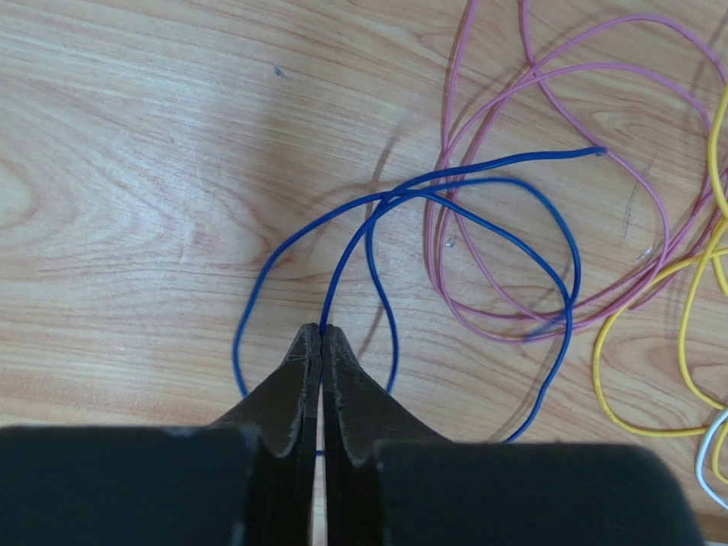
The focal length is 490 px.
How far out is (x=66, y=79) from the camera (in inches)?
4.55

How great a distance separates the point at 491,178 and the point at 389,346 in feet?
0.203

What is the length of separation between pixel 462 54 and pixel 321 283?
0.243 feet

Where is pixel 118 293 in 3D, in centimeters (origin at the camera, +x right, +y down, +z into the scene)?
(-7.4, 0.6, 14.2)

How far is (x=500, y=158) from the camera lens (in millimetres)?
142

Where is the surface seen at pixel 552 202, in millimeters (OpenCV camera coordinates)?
(56, -21, 151)

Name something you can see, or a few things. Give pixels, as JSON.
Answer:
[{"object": "blue cable", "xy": [571, 262]}]

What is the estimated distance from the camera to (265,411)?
82 mm

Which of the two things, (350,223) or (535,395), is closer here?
(350,223)

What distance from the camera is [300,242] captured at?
0.473 ft

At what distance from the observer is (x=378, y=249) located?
0.489ft

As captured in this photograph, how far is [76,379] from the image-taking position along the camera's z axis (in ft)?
0.497

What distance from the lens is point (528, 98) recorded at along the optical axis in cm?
13.7

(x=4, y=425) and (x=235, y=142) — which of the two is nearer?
(x=235, y=142)

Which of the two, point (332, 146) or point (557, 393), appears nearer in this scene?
point (332, 146)

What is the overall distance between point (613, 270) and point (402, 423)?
0.118m

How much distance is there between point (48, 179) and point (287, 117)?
2.61 inches

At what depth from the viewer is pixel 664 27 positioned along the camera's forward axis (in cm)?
13.5
